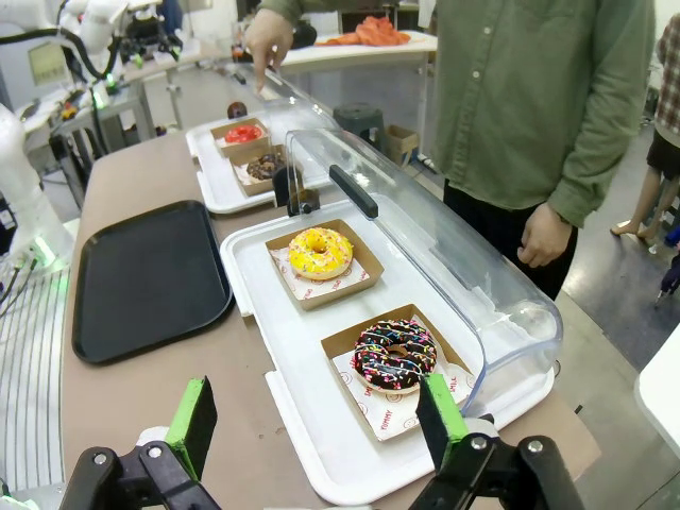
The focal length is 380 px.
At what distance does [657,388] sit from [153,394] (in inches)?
26.27

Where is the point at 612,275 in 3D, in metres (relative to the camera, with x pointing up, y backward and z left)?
(-0.061, -1.487, -1.272)

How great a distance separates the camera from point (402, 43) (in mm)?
1704

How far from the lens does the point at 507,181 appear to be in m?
0.575

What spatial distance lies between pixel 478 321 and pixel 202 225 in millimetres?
550

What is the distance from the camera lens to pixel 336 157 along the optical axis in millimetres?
458

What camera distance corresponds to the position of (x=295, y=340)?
1.569 feet

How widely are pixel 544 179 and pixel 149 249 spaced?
682 millimetres

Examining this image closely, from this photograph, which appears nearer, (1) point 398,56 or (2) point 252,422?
(2) point 252,422

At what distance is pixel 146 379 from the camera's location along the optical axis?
1.437 ft

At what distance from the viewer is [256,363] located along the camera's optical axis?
0.460 m

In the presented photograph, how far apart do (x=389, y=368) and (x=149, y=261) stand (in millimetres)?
450

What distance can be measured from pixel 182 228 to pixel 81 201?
137.7cm

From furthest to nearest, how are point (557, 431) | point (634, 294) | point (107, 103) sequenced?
point (107, 103), point (634, 294), point (557, 431)

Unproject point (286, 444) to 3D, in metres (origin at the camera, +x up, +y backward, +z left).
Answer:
(-0.196, -0.380, 0.058)

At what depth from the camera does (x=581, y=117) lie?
457mm

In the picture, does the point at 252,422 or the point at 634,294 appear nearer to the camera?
the point at 252,422

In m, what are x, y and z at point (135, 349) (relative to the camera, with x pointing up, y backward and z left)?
(-0.118, -0.464, 0.279)

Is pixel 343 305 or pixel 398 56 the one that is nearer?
pixel 343 305

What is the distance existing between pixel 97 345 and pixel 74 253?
0.895 ft

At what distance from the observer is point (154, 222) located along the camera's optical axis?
0.694 meters

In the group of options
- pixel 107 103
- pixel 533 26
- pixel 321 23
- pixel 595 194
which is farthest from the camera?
pixel 321 23

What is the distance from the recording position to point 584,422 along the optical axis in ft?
3.254
